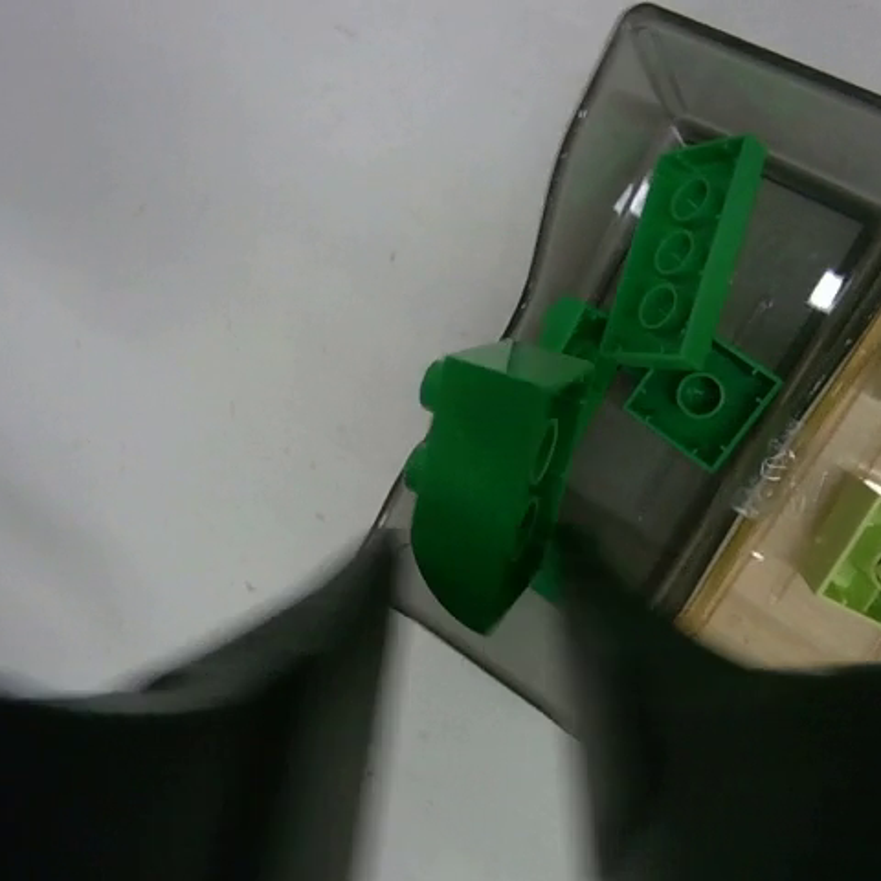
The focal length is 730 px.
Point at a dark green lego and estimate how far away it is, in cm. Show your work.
Position in the image: (692, 224)
Endpoints: (650, 367), (719, 141)
Apparent span = √((719 − 650)² + (367 − 141)²) = 236 px
Actual span ≈ 6.4 cm
Depth = focal length × actual span ÷ apparent span = 730 × 6.4 ÷ 236 = 19.8 cm
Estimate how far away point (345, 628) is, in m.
0.091
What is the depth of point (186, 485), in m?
0.306
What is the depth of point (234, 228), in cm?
28.2
